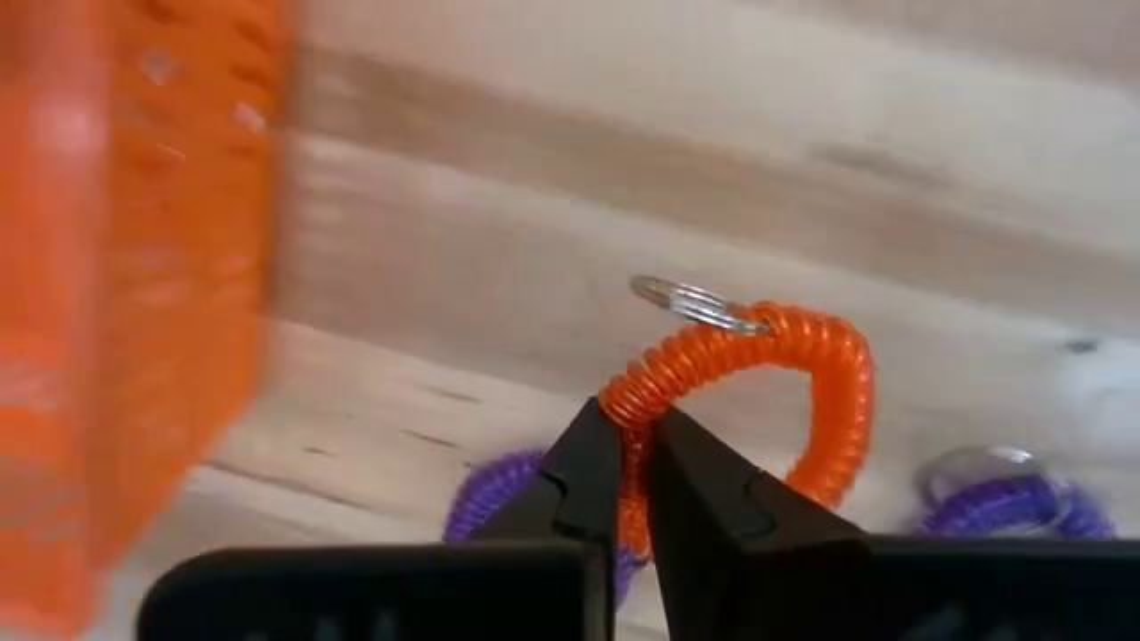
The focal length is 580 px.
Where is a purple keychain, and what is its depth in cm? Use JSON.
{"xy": [991, 490], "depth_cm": 13.5}
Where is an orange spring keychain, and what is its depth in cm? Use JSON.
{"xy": [761, 335], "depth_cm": 11.3}
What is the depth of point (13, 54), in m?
0.072
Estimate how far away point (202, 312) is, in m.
0.113
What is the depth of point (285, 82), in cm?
12.4
